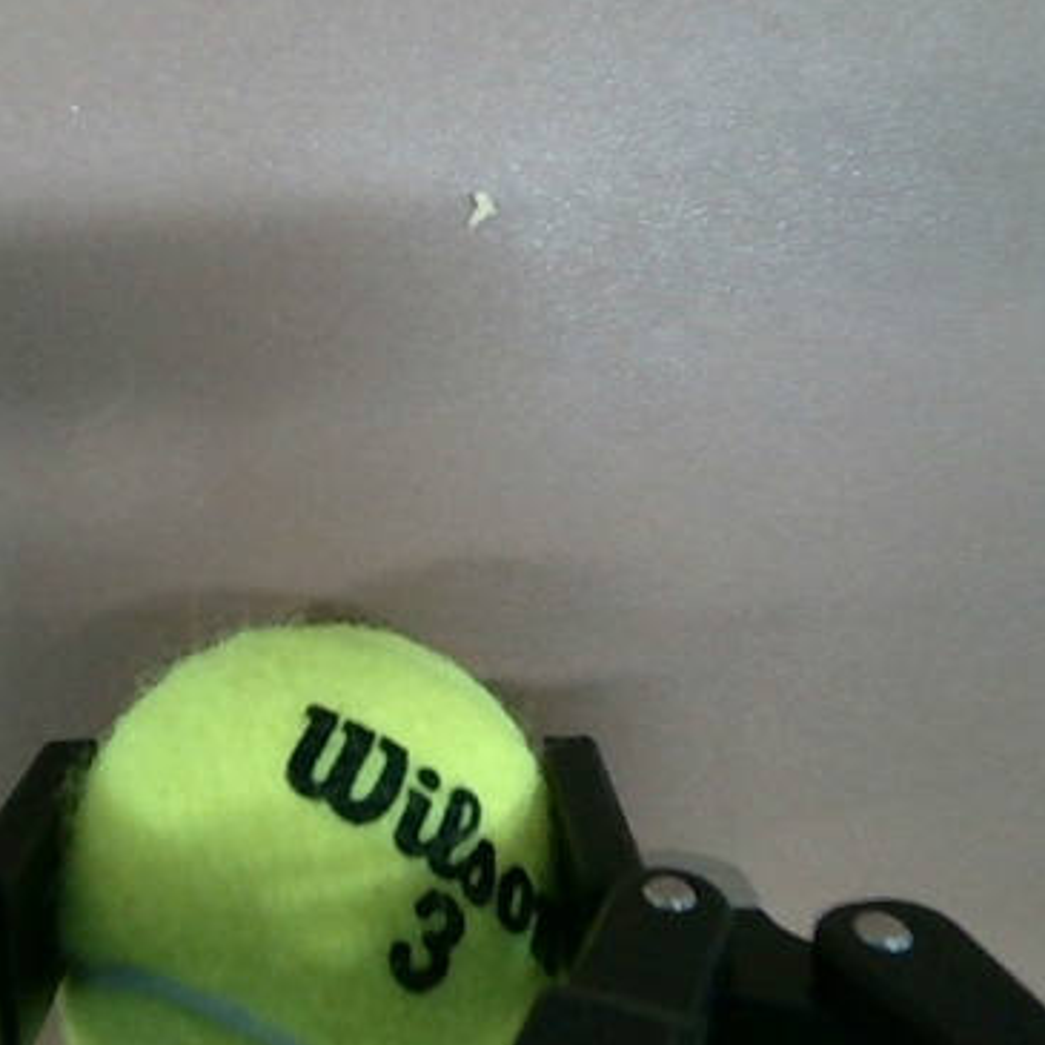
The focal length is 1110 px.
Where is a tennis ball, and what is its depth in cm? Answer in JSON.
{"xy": [304, 854], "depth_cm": 11.5}
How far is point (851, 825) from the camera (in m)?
0.177
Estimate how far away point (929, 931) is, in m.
0.104
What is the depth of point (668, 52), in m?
0.163
